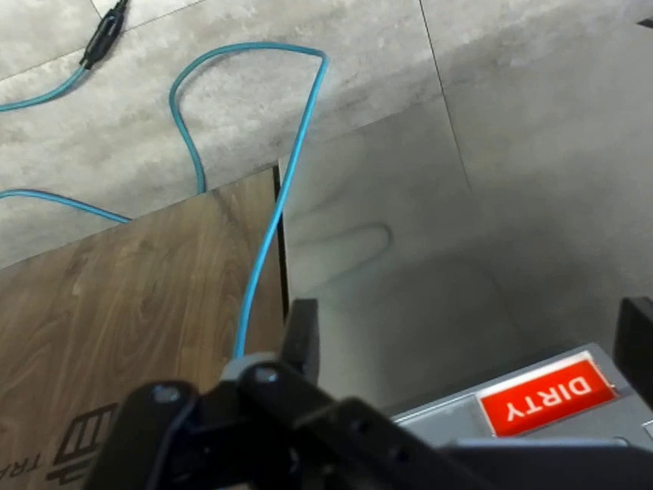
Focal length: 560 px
Input: Tell me if the spot at pixel [547, 346] is nearer to the camera than 0.7 metres.
Output: Yes.
Input: Who's farther from the camera here, the spot at pixel [303, 24] or the spot at pixel [181, 315]?
Output: The spot at pixel [303, 24].
Input: Please report the distance between the lens and the spot at pixel [238, 290].
Output: 0.621 metres.
Input: Which of the spot at pixel [358, 112] and the spot at pixel [332, 235] is at the front, depth-wise?
Output: The spot at pixel [332, 235].
Input: What's the length of the vector from the spot at pixel [332, 235] to the spot at pixel [358, 112]?
Output: 0.368 metres.
Input: Looking at this photo, what's the depth of the spot at pixel [329, 361]?
Output: 0.463 metres.
Input: If you measured straight from the spot at pixel [547, 346] to the spot at pixel [238, 290] with a ruler, what would you get?
Output: 0.344 metres.
